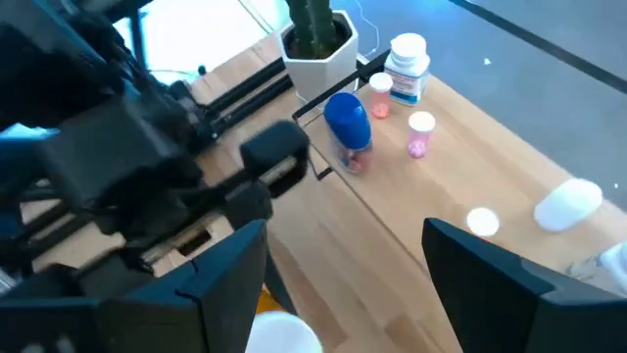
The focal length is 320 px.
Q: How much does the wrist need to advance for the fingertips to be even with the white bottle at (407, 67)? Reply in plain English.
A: Looks like 11.9 inches.
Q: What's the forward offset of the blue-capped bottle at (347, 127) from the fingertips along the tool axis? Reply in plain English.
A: Roughly 8.9 inches ahead of the tips.
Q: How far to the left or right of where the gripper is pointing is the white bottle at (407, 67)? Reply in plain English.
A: About 3.6 inches right, I think.
